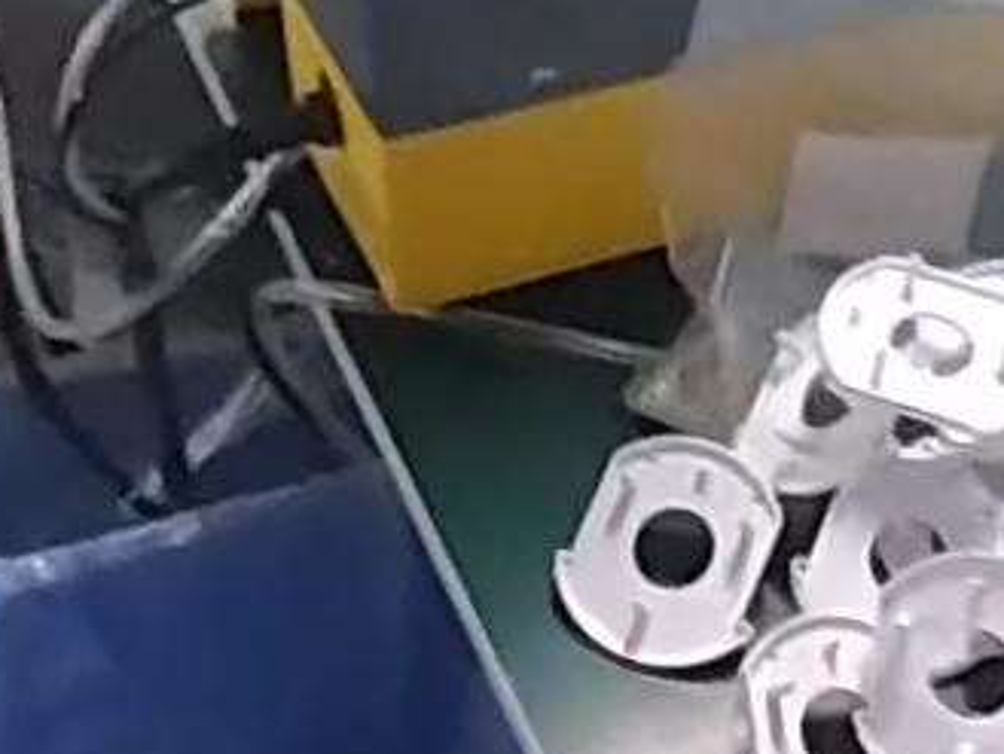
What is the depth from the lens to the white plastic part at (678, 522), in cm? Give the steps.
Edge pixels: (670, 434), (670, 676)
Actual size across the view ≈ 7.4 cm
Size in pixels = 676 - 434 = 242 px
Focal length ≈ 1750 px
Distance from the camera = focal length × actual size / size in pixels = 1750 × 7.4 / 242 = 53.5 cm
